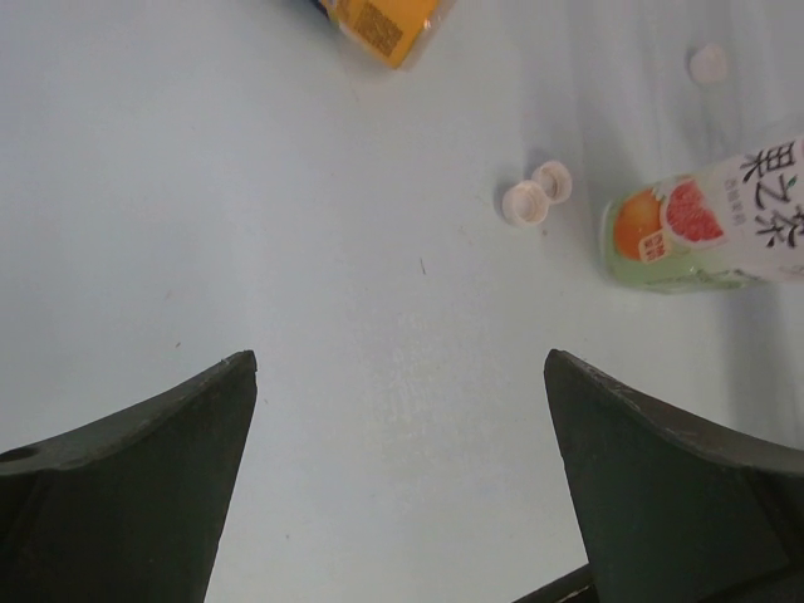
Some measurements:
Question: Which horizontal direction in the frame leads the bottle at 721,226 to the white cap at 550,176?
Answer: Left

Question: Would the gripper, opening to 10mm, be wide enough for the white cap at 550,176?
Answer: No

